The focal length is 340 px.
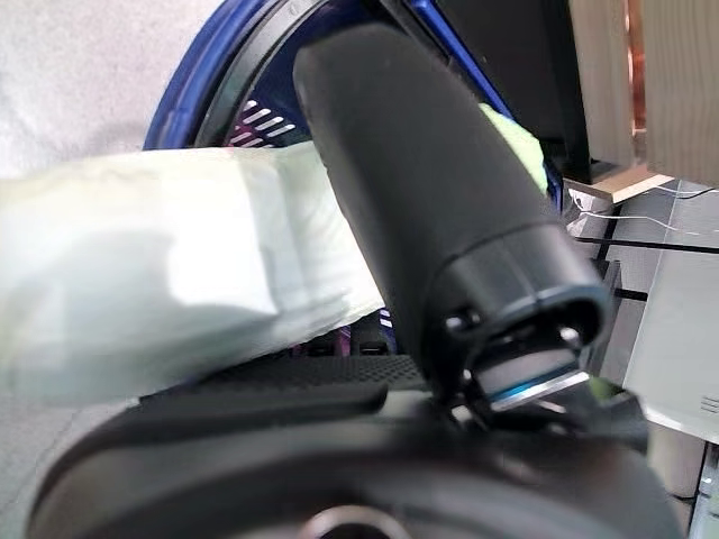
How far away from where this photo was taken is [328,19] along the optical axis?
0.207 meters

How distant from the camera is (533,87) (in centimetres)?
34.6

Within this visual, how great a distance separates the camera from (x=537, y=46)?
31.0 cm

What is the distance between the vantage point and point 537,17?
0.952 ft

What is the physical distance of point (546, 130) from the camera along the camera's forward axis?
1.213ft

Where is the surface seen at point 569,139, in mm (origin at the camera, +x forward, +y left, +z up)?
(353, -221, 131)

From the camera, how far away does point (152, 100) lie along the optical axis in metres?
0.379

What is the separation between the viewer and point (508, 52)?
0.338 metres

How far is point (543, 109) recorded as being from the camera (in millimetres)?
354

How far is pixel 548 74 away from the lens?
0.322m
